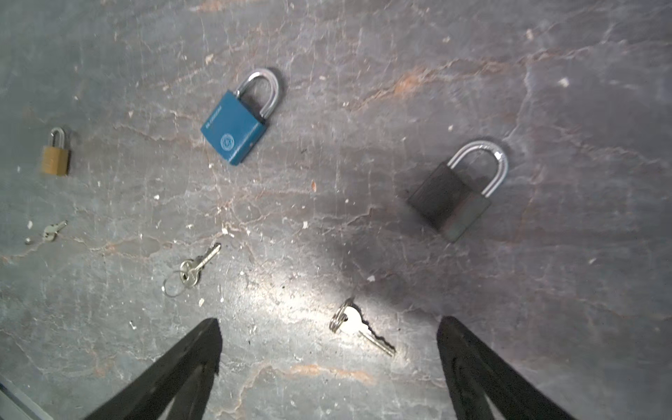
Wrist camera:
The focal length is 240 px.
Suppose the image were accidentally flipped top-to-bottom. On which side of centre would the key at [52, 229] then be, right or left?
Left
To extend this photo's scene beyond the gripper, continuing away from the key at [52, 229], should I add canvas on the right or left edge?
Right
